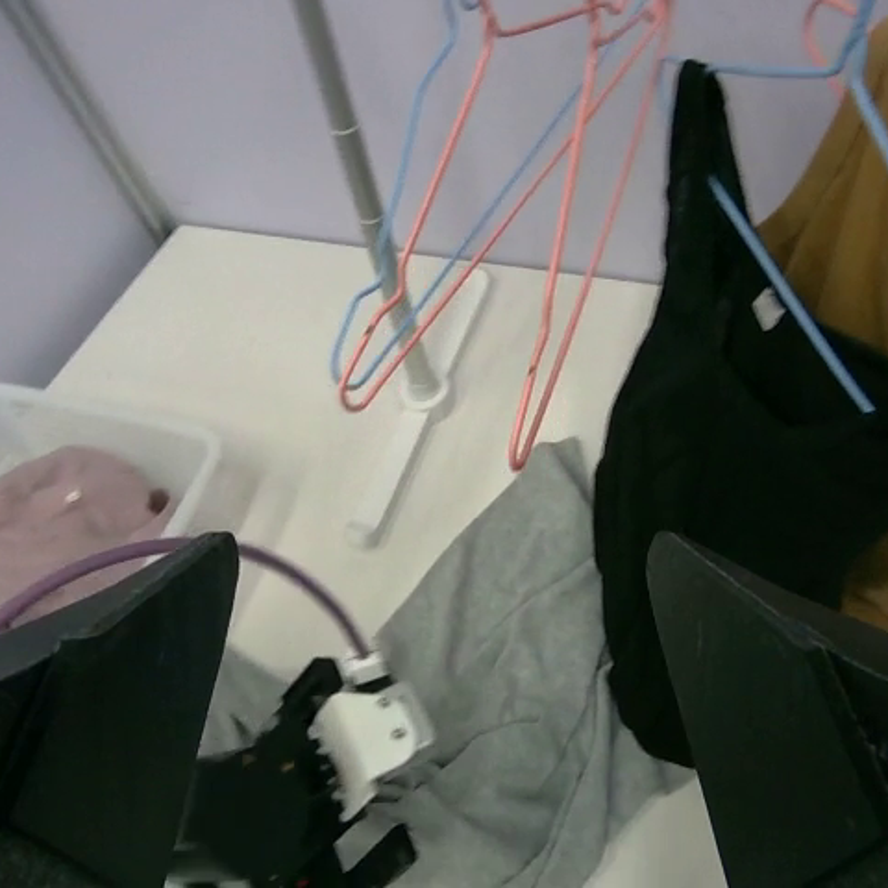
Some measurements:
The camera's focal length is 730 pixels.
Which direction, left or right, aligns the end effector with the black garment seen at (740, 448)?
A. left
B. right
B.
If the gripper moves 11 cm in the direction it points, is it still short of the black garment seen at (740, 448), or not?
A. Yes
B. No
A.
